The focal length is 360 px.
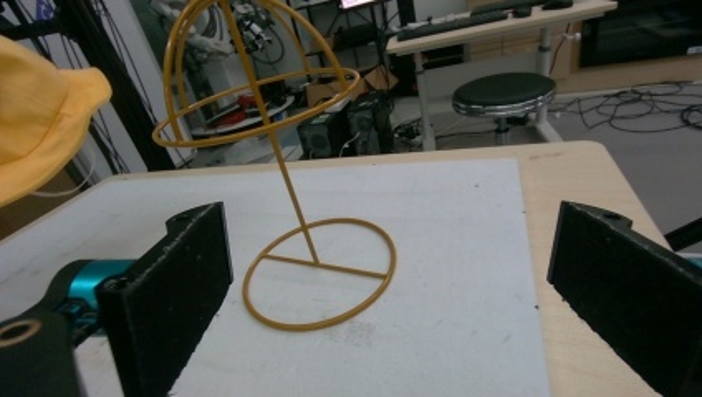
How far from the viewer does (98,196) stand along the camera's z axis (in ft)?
2.293

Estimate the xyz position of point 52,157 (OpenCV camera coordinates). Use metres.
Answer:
(-0.268, -0.036, 0.320)

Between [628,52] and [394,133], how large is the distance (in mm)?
1425

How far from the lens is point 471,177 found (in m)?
0.450

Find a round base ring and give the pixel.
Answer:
(320,273)

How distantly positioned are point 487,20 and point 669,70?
56.46 inches

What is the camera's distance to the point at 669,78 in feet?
6.764

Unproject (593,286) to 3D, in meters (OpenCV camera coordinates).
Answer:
(0.055, 0.020, 0.081)

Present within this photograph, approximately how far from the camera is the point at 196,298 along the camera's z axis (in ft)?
0.254

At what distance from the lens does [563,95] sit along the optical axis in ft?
7.377

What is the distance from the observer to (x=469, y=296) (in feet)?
0.969

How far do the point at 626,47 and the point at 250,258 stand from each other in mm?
2568

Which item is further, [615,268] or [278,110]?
[278,110]

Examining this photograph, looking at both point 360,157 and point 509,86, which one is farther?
point 509,86

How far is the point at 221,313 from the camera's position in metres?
0.341

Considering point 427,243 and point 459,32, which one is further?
point 459,32

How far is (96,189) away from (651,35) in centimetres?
270.4

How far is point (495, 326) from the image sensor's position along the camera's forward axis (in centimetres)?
26.7
